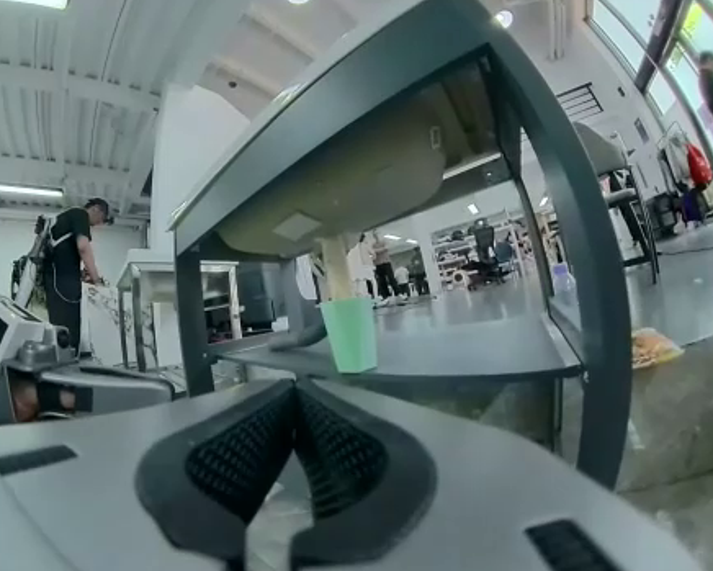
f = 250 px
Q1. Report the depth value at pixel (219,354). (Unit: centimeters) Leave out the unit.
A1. 52.0

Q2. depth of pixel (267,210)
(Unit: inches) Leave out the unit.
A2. 14.2

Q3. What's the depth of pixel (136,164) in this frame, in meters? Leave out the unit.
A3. 2.196

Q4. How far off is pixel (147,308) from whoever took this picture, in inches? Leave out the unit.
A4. 54.8

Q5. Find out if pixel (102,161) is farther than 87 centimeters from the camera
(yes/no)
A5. yes

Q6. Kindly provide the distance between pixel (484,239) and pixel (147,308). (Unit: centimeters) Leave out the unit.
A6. 459.5

